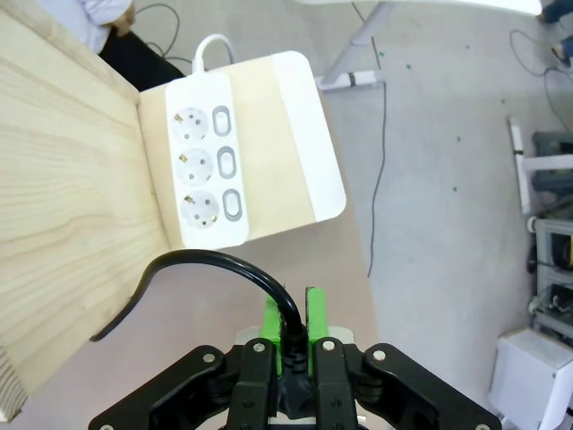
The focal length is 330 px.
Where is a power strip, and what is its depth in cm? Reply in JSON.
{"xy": [207, 165], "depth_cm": 30.9}
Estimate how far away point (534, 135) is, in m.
1.43
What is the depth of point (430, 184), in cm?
137.5
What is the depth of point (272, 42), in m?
1.24
